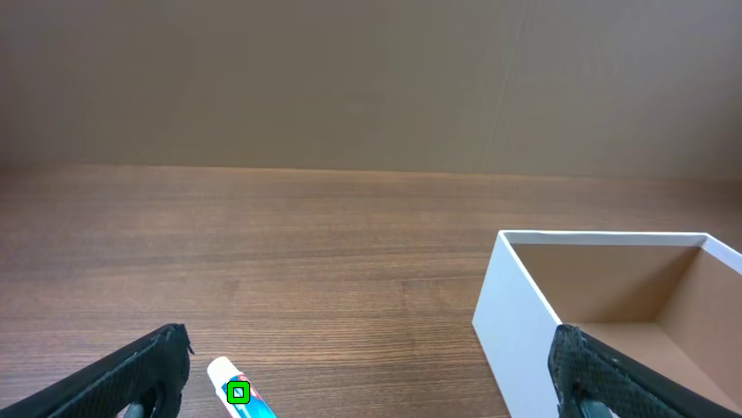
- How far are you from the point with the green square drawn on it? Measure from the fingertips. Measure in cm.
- About 19.4 cm
